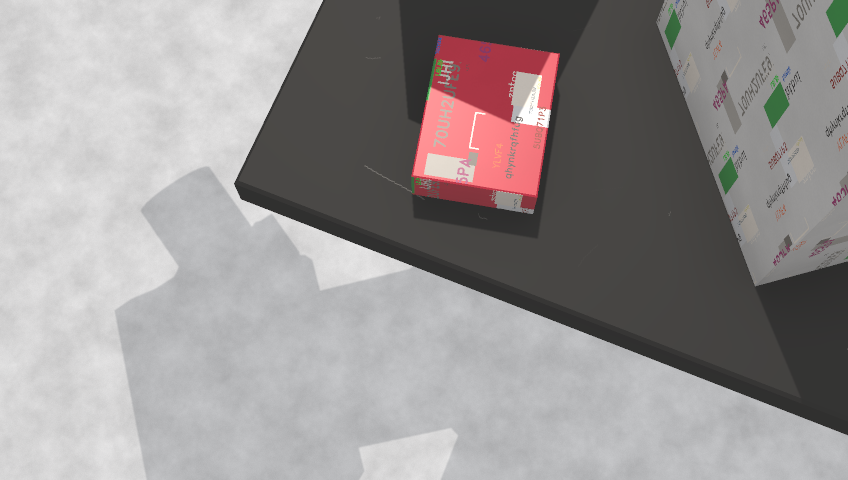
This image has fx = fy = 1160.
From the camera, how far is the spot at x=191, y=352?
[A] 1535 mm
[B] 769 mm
A
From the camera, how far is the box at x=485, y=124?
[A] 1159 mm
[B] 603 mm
B
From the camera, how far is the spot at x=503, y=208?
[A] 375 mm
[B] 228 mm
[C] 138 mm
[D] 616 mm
D
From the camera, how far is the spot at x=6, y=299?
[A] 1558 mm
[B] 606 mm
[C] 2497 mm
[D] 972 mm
A
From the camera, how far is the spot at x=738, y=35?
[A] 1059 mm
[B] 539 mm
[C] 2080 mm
B
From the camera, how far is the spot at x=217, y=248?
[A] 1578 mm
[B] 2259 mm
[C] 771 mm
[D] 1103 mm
A
